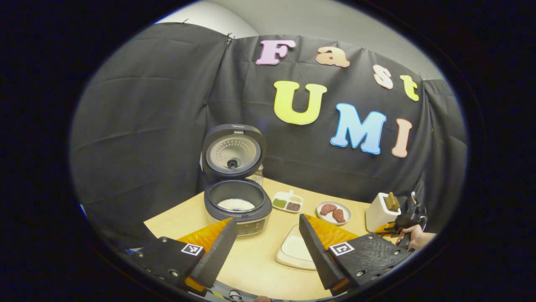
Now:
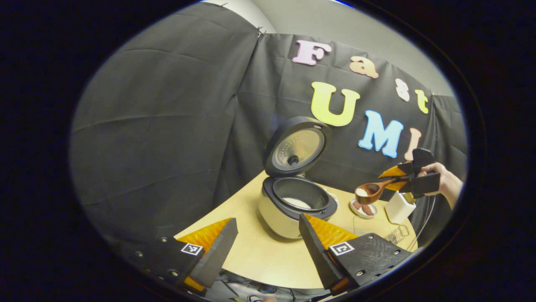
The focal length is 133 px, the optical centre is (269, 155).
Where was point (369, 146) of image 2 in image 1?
[344, 143]
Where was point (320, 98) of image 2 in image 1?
[283, 97]
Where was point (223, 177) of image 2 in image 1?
[204, 180]
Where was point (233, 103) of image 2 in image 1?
[205, 113]
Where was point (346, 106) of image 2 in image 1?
[311, 102]
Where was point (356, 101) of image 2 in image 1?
[323, 95]
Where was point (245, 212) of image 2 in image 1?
[200, 210]
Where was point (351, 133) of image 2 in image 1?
[320, 130]
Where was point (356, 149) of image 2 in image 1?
[329, 147]
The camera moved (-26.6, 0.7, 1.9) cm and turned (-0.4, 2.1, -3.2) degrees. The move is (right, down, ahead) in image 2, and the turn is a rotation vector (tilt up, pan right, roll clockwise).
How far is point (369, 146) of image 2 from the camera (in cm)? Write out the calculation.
Same point in image 1: (344, 143)
Lens distortion: too large to triangulate
Depth: about 76.8 cm
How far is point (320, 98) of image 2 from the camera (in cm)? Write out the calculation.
Same point in image 1: (283, 97)
Lens distortion: too large to triangulate
Depth: about 80.0 cm
